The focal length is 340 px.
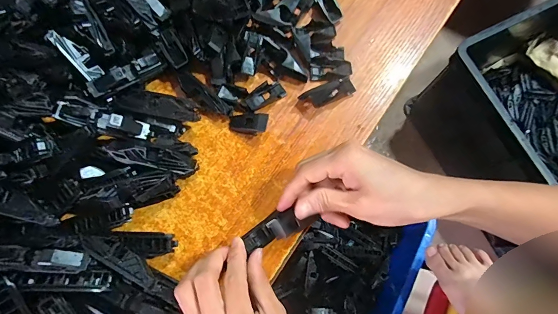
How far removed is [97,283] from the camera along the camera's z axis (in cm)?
27.6

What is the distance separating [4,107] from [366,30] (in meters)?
0.342

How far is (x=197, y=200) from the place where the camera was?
1.040ft

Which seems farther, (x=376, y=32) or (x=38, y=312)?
(x=376, y=32)

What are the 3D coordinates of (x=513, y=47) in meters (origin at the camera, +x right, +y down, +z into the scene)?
(0.608, -0.283, 0.879)

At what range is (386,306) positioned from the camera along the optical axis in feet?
2.039

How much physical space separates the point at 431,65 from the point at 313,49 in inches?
28.60

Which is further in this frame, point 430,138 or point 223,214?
point 430,138

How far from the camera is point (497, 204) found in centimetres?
26.2

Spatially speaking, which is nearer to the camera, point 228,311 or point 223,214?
point 228,311

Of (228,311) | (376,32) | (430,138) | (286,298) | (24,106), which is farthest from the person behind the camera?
(430,138)

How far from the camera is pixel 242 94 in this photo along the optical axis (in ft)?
1.109

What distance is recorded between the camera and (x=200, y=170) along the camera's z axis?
32.4 cm

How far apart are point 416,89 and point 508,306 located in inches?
25.37

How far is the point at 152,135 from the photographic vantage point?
0.315 metres

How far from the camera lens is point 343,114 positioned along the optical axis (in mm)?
337

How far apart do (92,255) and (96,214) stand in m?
0.034

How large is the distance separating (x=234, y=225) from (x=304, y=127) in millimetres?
116

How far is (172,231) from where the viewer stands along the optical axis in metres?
0.309

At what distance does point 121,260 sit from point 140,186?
6.1 centimetres

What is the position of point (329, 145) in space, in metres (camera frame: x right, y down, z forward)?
(0.049, -0.011, 0.328)

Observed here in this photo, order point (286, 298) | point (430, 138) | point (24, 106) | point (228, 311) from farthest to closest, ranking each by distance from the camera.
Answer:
point (430, 138), point (286, 298), point (24, 106), point (228, 311)

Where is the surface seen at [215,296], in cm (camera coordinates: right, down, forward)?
(-4.7, 10.3, 25.1)
